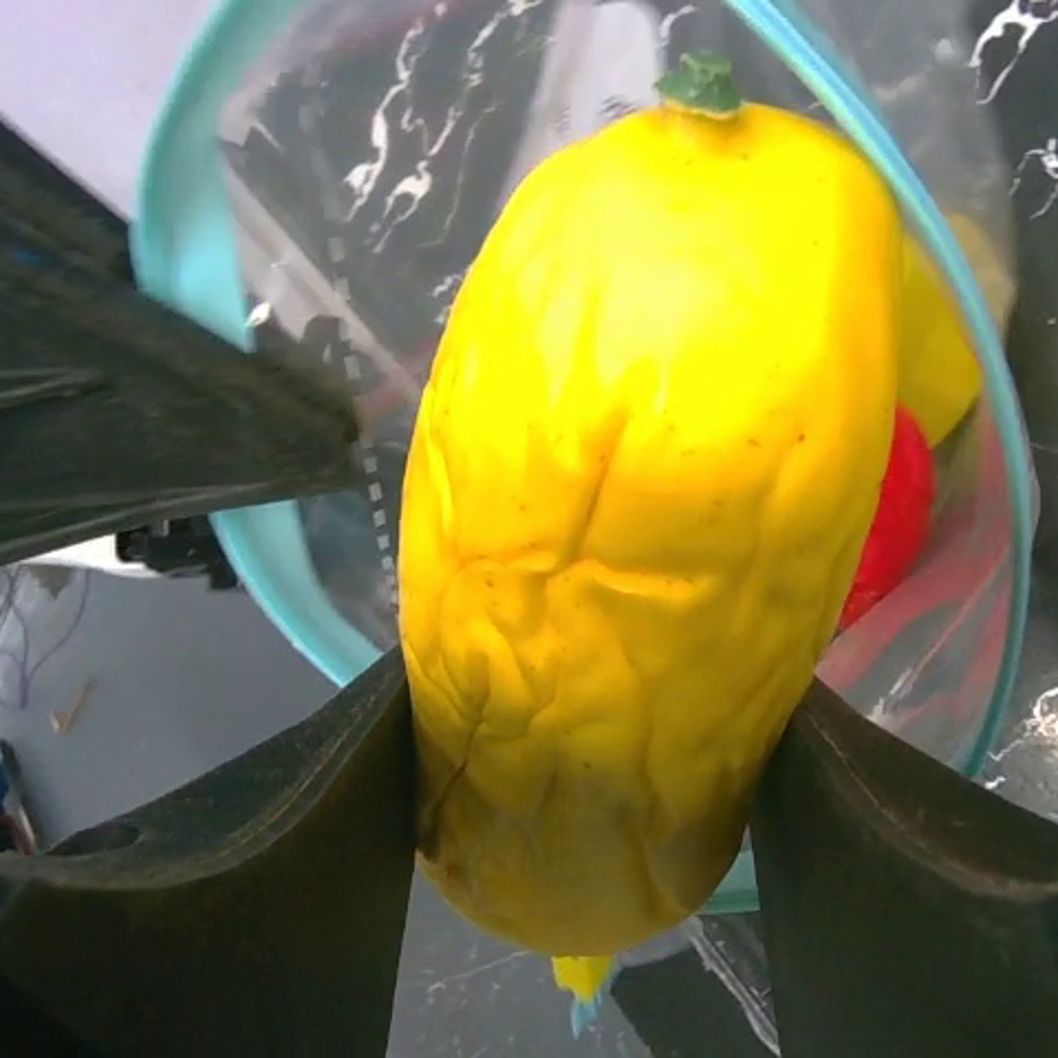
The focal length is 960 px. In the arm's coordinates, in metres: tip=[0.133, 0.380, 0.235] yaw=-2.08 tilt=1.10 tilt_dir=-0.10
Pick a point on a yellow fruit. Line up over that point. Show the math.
Yellow fruit: pixel (653, 439)
Going straight down, the gripper lands at: (978, 635)
Gap right in the image ≈ 0.048 m, ignoring height (the point only appears left of the landing spot because of the viewpoint)
Gap up in the image ≈ 0.021 m
Image right, in the arm's axes = (cos(yaw), sin(yaw)) = (cos(-2.08), sin(-2.08)) = (-0.487, -0.873)
Image up, in the arm's axes = (-sin(yaw), cos(yaw)) = (0.873, -0.487)
Move = gap right × image right + gap up × image up = 0.048 × (-0.487, -0.873) + 0.021 × (0.873, -0.487) = (-0.005, -0.052) m
New position = tip + move = (0.133, 0.380) + (-0.005, -0.052) = (0.128, 0.328) m
Length of the move = √((-0.005)² + (-0.052)²) = 0.052 m
Lined up to begin with (within 0.02 m)? 0.052 ≥ 0.02, so no
